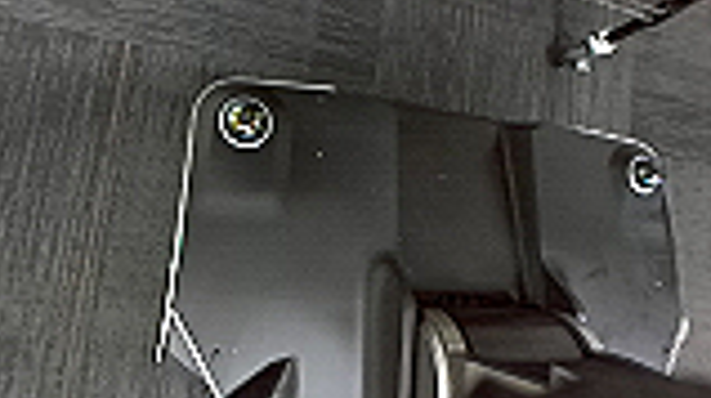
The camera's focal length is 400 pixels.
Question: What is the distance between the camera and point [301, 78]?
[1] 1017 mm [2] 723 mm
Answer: 2

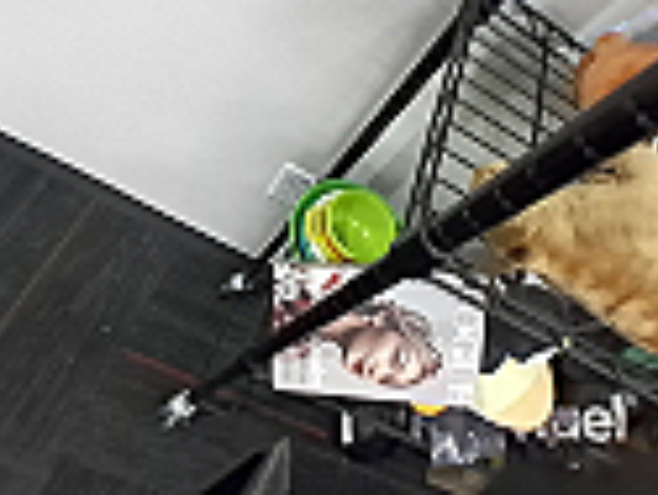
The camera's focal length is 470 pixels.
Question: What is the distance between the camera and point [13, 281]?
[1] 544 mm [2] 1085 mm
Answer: 2

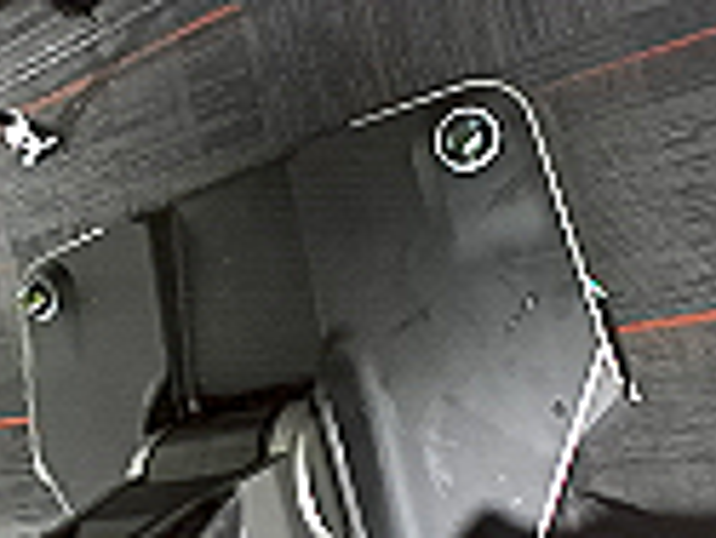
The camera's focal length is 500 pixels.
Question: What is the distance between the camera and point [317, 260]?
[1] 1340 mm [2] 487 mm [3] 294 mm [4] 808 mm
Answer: 2

